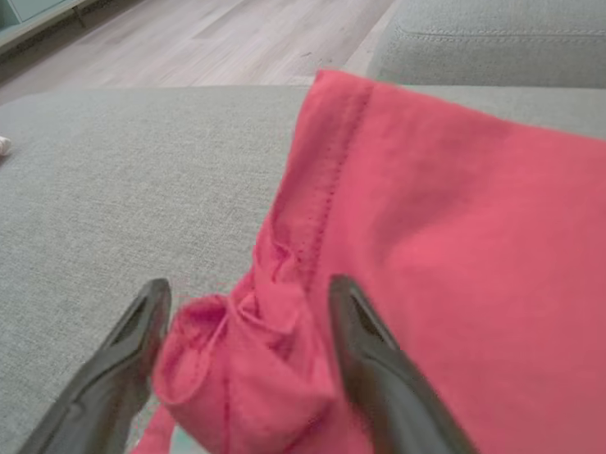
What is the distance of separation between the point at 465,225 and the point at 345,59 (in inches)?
48.24

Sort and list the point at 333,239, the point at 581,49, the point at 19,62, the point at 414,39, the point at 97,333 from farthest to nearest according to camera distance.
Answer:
the point at 19,62 > the point at 414,39 > the point at 581,49 > the point at 97,333 > the point at 333,239

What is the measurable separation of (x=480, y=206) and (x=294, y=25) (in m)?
1.58

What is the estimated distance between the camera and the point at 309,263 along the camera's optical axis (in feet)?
0.38

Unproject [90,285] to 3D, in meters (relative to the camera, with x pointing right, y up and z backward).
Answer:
(-0.095, -0.026, -0.169)

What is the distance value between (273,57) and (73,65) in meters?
0.97

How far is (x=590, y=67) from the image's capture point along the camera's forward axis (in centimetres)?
39.7

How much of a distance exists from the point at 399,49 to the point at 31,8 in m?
1.95

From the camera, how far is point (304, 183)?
4.73 inches

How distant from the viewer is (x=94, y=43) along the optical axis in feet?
6.07

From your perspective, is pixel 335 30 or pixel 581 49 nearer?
pixel 581 49

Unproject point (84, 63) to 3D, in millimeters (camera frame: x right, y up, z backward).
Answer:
(-939, 709, -1665)

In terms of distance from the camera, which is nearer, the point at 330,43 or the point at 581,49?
the point at 581,49

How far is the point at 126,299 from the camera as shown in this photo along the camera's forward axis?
0.525 ft

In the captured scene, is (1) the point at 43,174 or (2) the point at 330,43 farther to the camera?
(2) the point at 330,43

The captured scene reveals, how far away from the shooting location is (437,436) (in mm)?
65

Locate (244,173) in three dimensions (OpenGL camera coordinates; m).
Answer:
(-0.032, 0.029, -0.218)

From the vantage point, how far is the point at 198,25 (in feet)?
5.72

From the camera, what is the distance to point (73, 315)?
158 millimetres

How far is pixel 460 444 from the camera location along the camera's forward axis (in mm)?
64

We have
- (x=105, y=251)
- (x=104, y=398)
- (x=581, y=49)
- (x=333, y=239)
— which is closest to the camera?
(x=104, y=398)

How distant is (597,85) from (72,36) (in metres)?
2.34

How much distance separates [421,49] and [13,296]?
43.9cm
